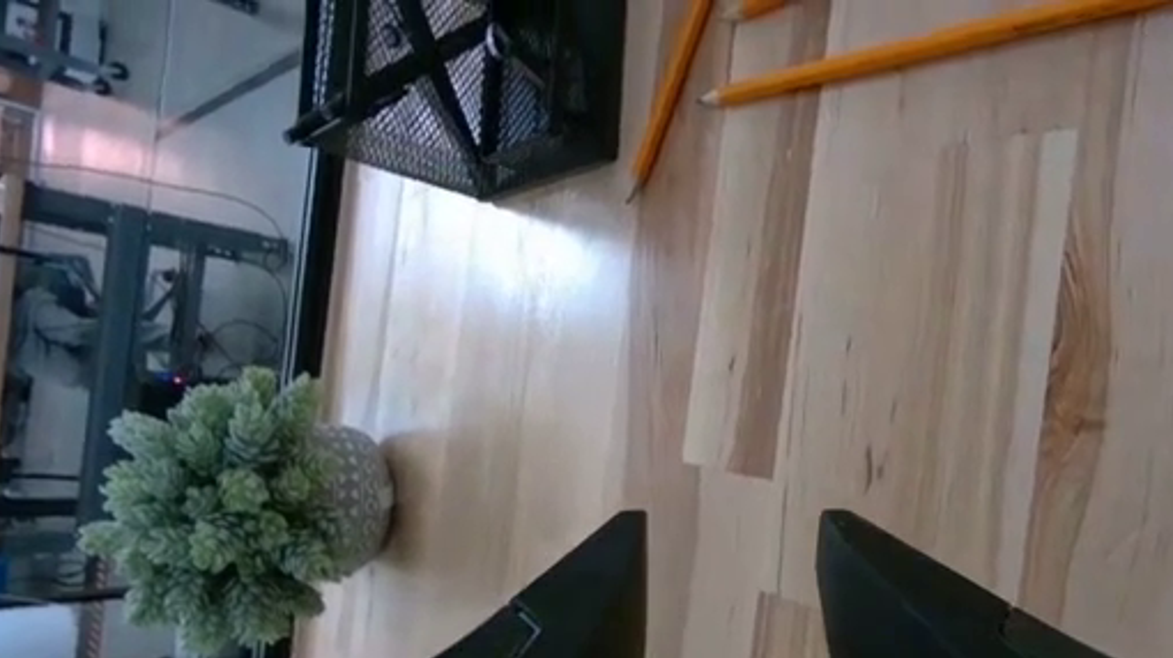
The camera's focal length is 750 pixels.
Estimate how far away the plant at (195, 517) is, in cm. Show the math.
Actual span: about 12.1 cm
Endpoints: (80, 542), (330, 490)
Apparent span = sqrt((330 - 80)^2 + (542 - 490)^2) = 255 px
Distance = focal length * actual span / apparent span = 750 * 12.1 / 255 = 35.6 cm
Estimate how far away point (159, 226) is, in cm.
288.0
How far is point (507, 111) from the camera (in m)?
0.357
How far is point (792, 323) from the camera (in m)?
0.261
